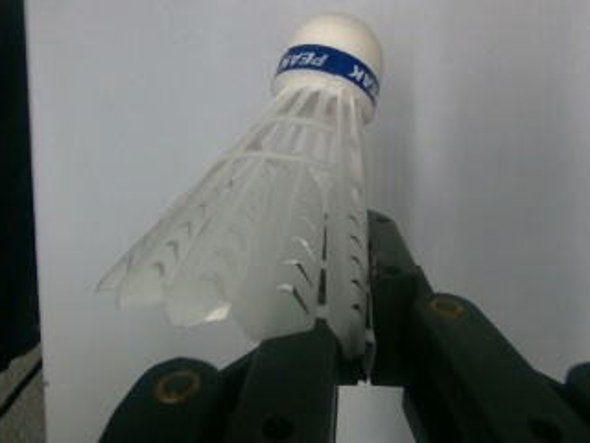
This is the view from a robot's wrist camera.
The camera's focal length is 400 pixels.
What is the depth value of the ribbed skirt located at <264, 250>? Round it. 7 cm.
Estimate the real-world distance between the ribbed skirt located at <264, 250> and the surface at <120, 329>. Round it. 14 cm.
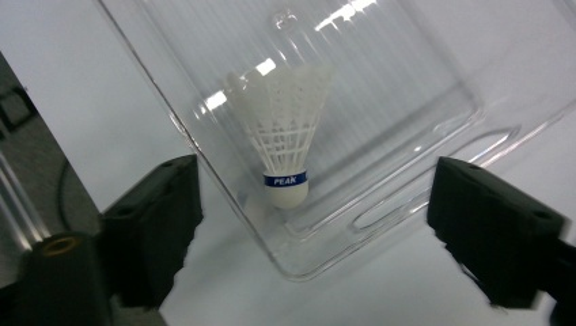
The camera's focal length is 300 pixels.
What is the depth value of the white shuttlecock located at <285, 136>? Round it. 16 cm.
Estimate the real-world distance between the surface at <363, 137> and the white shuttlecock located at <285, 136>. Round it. 6 cm.
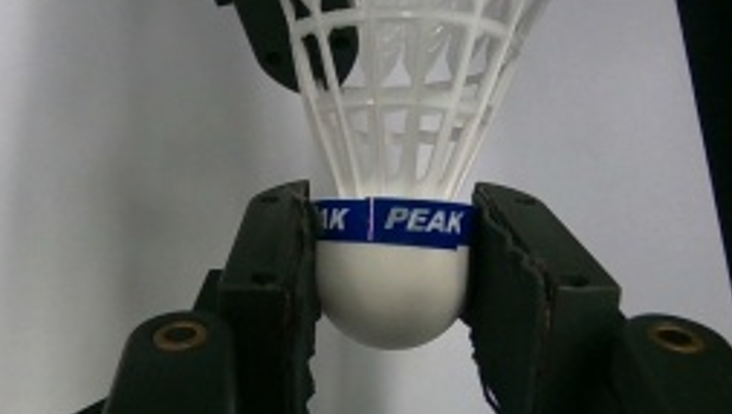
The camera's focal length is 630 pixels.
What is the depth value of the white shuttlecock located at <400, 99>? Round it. 9 cm.
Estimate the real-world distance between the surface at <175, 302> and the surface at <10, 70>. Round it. 11 cm.
